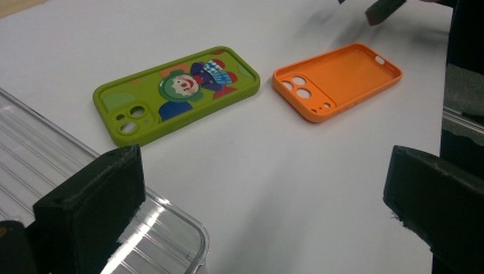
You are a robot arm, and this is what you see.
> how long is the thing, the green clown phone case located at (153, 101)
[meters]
Roughly 0.150 metres
